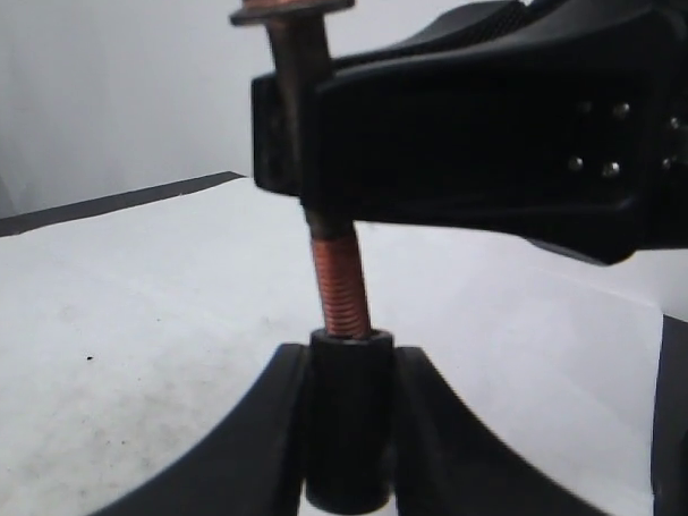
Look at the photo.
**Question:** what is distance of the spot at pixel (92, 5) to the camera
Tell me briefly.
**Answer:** About 910 mm from the camera.

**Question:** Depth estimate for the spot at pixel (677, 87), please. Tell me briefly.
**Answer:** Its depth is about 104 mm.

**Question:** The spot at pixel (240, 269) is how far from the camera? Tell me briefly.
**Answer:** Close to 576 mm.

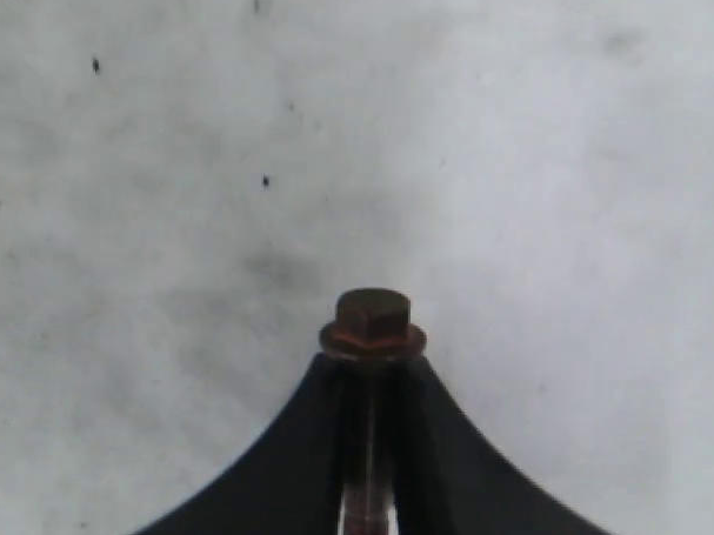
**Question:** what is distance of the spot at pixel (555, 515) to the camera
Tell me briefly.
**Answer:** About 67 mm from the camera.

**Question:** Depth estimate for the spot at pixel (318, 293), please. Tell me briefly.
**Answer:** Its depth is about 149 mm.

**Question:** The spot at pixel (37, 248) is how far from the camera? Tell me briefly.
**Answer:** Close to 147 mm.

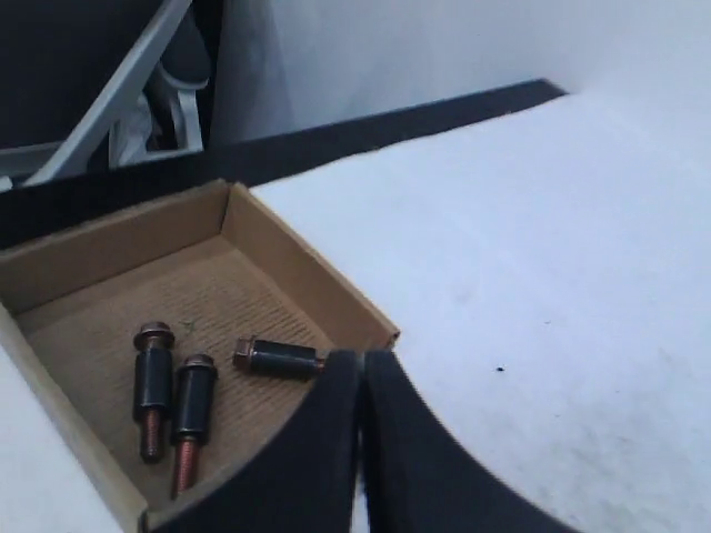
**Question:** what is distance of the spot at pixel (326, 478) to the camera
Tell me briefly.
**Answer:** About 69 mm from the camera.

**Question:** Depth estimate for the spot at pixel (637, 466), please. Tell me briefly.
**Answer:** Its depth is about 322 mm.

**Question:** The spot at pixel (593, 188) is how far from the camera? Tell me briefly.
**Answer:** Close to 561 mm.

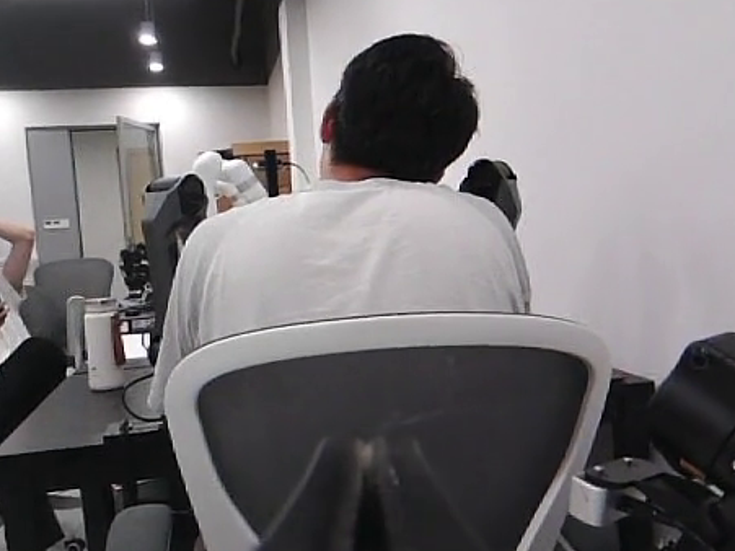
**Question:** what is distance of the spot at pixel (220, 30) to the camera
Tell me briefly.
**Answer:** About 6102 mm from the camera.

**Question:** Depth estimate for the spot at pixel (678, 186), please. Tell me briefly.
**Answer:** Its depth is about 1386 mm.

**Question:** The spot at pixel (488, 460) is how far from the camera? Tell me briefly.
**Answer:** Close to 859 mm.

